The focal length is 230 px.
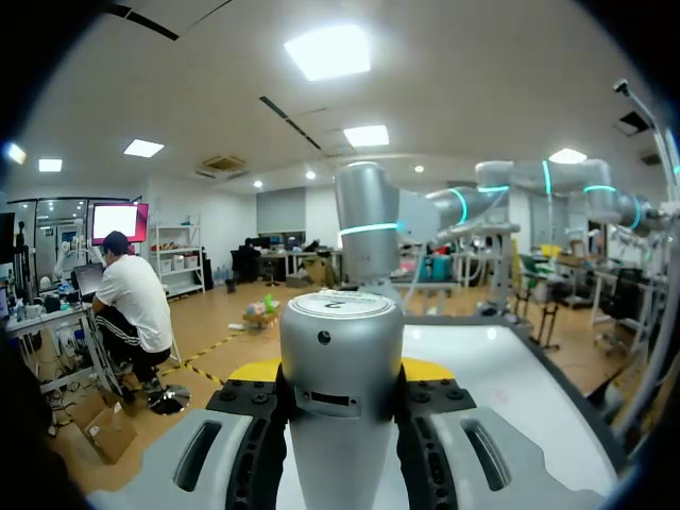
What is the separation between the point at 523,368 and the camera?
363mm

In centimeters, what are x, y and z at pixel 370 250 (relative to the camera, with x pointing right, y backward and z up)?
(3.8, -35.0, 2.0)

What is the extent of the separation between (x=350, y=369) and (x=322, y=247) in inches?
203.18

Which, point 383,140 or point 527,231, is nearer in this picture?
point 383,140

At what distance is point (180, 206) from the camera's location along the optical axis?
12.388ft

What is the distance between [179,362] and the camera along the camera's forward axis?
59.04 inches

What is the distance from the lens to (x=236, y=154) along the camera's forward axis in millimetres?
3232

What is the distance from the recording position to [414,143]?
319.3 cm

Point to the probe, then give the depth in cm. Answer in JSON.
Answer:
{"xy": [341, 350], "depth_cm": 7.0}

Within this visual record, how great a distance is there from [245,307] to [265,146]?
263.4 cm

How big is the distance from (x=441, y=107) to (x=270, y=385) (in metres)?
2.975

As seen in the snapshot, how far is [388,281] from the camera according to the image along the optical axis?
1.252 ft

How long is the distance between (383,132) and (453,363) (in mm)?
3233

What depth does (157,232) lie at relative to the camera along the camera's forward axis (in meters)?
3.076

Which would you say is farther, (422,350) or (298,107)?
(298,107)

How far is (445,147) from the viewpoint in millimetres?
3168

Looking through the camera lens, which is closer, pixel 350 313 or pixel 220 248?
pixel 350 313

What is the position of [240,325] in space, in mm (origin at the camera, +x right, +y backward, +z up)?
(-1348, -2595, -806)
